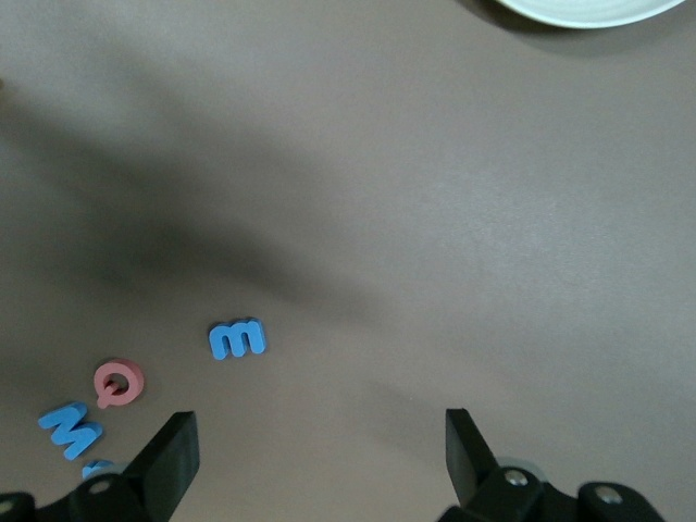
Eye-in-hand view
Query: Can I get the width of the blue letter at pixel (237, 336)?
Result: About 25 mm.
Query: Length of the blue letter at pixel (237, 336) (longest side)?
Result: About 38 mm.
